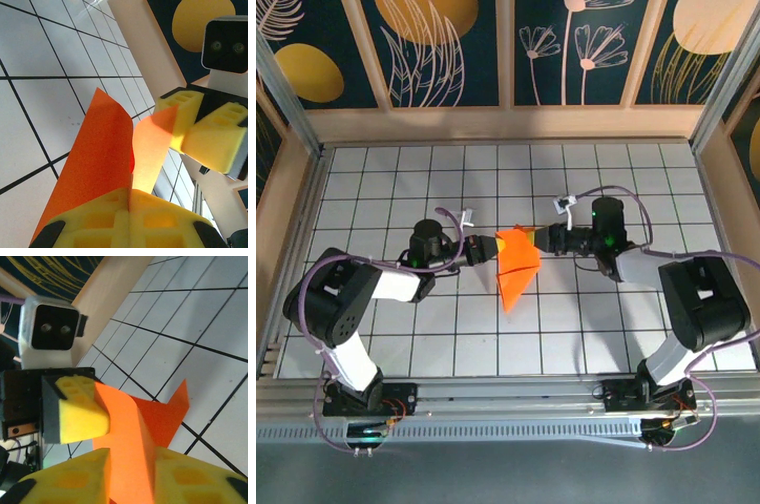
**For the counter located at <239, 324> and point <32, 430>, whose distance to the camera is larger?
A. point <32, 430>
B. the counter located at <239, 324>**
B

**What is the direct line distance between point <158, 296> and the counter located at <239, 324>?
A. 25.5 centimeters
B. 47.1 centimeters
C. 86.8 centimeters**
A

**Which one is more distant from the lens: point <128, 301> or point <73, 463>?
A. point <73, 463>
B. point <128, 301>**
B

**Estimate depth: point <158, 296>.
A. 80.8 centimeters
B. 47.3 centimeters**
B

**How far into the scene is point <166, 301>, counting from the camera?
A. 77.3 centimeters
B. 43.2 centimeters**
B

